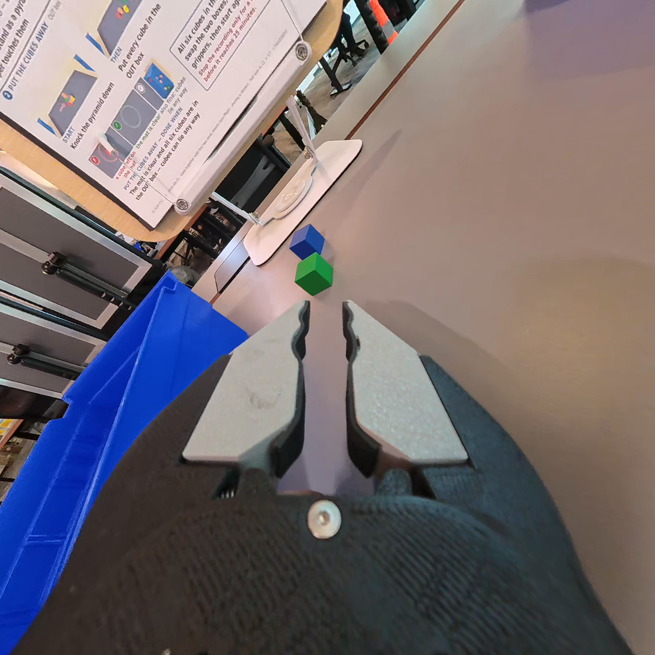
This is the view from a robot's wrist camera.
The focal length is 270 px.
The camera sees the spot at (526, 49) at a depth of 23.7 centimeters.
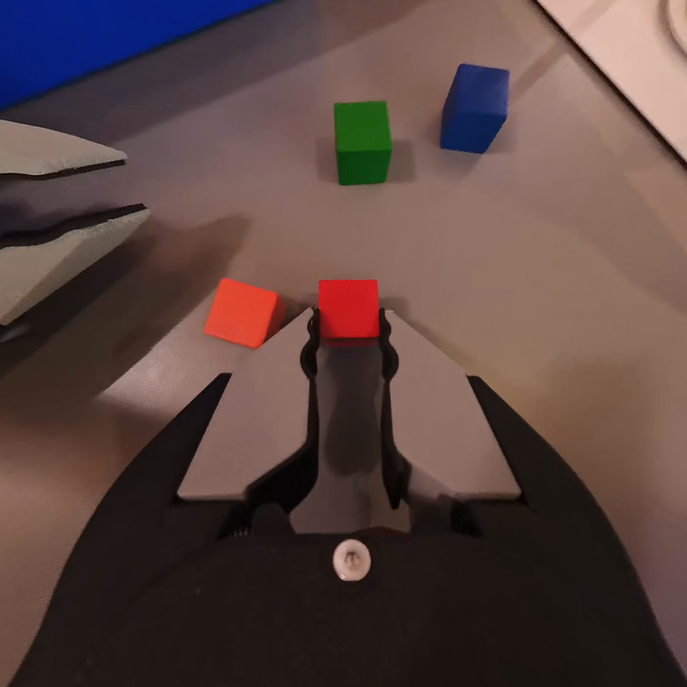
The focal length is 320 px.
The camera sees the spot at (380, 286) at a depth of 16.3 centimeters.
